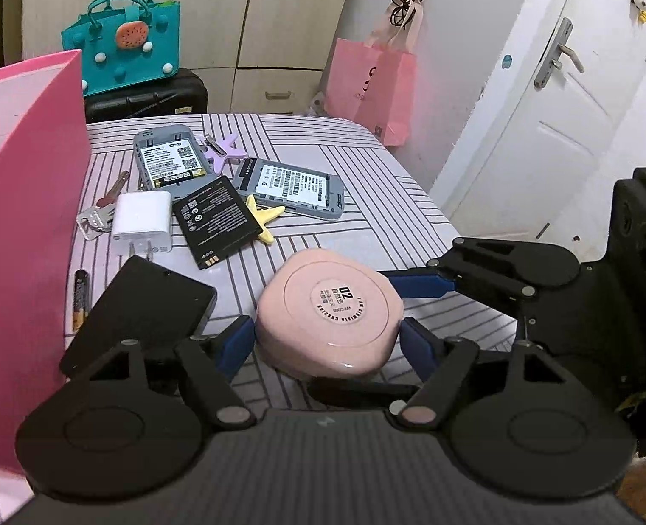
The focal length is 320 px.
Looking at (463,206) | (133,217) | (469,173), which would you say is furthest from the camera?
(463,206)

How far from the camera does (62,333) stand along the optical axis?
134 millimetres

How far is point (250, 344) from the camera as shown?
140 mm

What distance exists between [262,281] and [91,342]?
0.12 m

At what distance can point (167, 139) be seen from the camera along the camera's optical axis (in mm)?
251

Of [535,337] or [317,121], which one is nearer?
[535,337]

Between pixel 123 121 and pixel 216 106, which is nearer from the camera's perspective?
pixel 123 121

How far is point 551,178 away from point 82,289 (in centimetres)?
130.9

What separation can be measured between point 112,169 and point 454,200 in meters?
0.82

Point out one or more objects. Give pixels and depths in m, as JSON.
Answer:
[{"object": "pink case", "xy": [328, 323], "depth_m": 0.150}]

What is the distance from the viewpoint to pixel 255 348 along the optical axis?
174mm

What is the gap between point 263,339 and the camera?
147mm

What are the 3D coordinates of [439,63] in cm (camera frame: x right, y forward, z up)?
(28.5, 62.8, 48.3)

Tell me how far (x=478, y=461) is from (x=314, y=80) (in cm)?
124.3

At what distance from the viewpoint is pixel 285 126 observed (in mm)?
359

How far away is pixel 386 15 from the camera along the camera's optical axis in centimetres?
67.7

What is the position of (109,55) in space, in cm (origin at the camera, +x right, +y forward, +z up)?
(-50.2, 49.4, 47.7)

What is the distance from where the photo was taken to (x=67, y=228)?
0.17 meters
